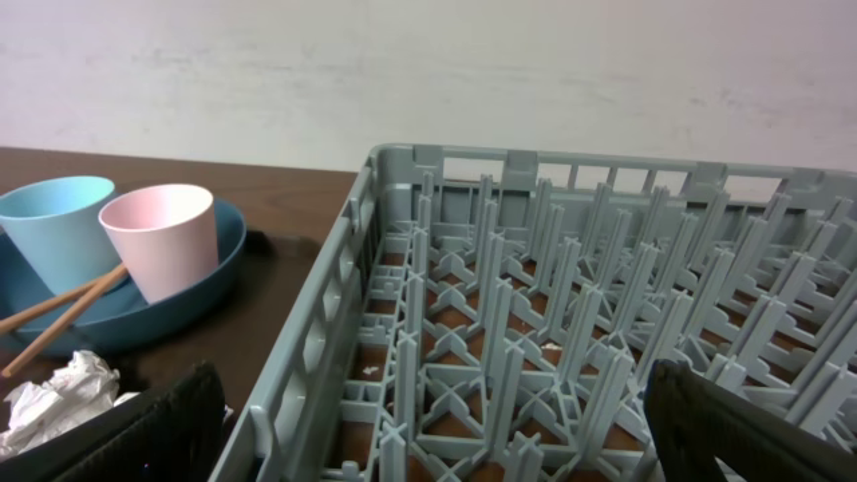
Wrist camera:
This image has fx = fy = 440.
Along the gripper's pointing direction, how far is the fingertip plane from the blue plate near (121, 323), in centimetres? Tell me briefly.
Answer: The approach depth from the fingertips to the blue plate near (121, 323) is about 16.1 centimetres.
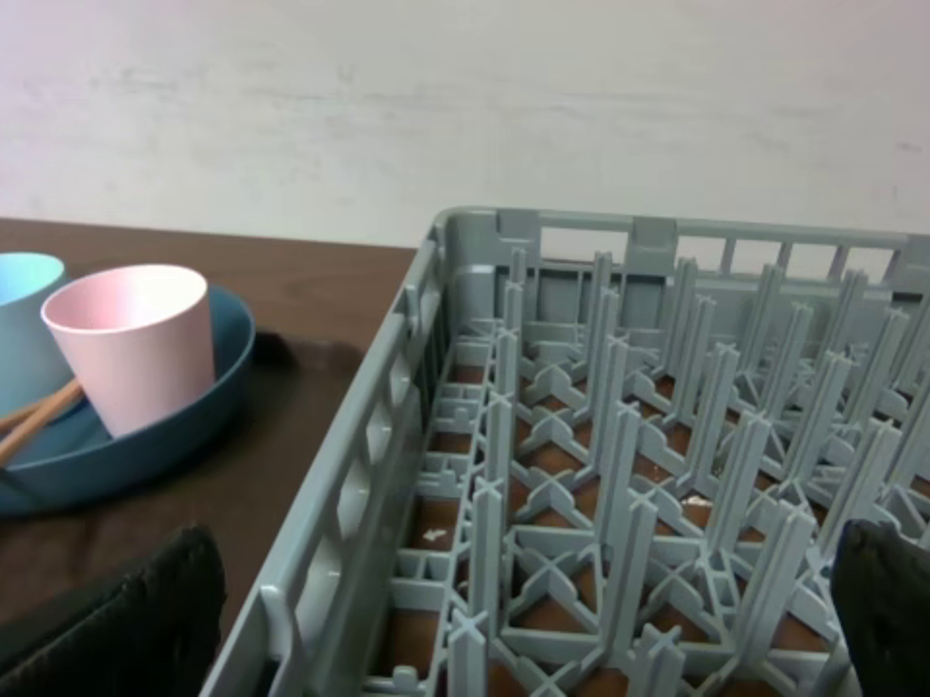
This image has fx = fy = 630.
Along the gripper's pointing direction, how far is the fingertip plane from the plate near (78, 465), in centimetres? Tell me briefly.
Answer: The approach depth from the fingertips to the plate near (78, 465) is about 16.2 centimetres.
